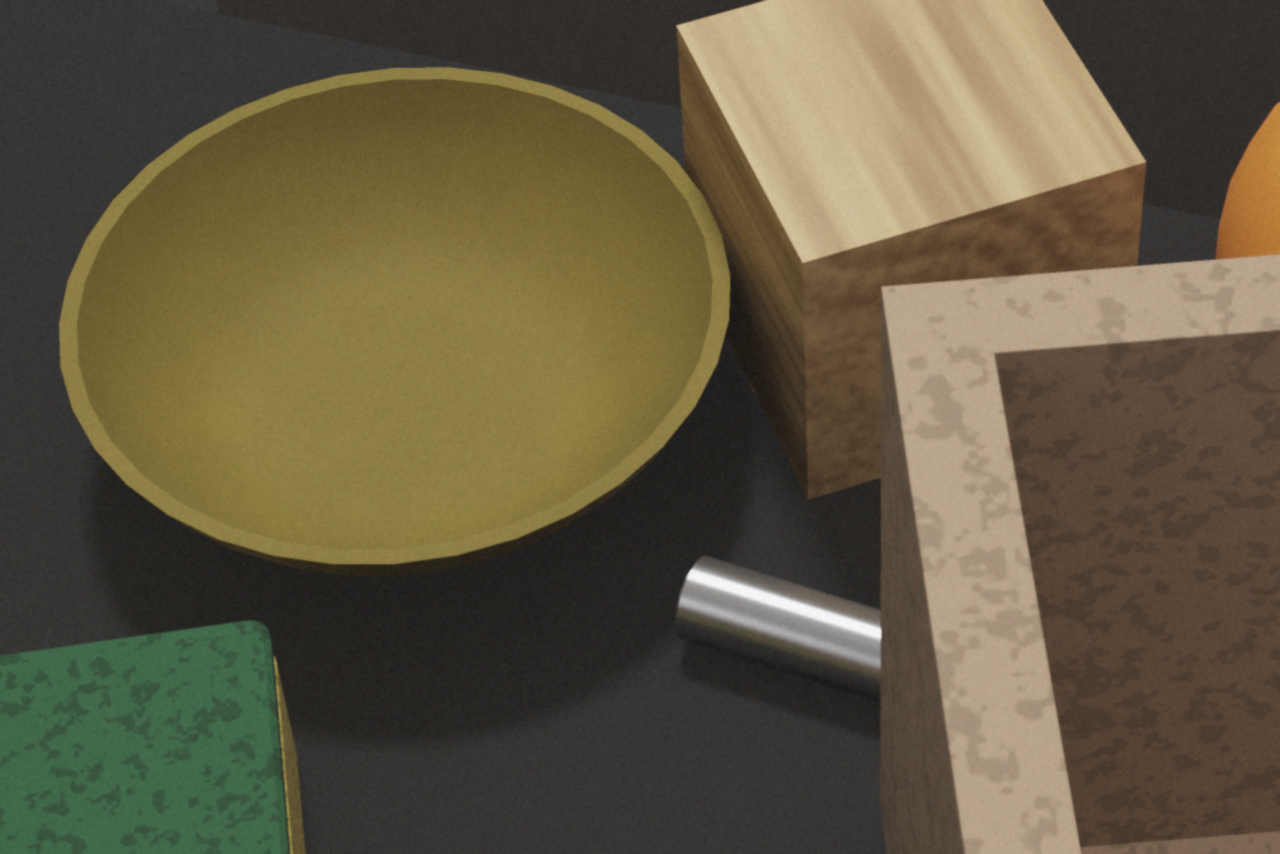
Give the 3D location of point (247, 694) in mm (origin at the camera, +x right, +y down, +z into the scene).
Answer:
(-59, 40, 515)

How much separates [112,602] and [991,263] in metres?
0.16

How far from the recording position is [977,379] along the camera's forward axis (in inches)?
17.13

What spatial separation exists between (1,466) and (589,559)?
10.6 centimetres

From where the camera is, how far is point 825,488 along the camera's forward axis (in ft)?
1.90

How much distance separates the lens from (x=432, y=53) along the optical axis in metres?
1.05

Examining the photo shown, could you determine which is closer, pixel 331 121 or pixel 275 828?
pixel 275 828

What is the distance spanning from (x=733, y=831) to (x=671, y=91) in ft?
1.71

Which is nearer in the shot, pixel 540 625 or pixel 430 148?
pixel 540 625

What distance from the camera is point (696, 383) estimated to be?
1.832 feet

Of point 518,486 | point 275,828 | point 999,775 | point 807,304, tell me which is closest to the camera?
point 999,775

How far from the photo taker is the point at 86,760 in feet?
1.67

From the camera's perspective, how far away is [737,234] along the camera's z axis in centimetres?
57.2

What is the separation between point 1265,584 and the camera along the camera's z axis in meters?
0.48

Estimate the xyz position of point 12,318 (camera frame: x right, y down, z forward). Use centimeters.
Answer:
(-11.3, -2.0, 61.5)

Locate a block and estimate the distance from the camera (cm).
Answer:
(888, 185), 54.4 cm

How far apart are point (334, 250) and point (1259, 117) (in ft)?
1.37

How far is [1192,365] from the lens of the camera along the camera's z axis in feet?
1.45
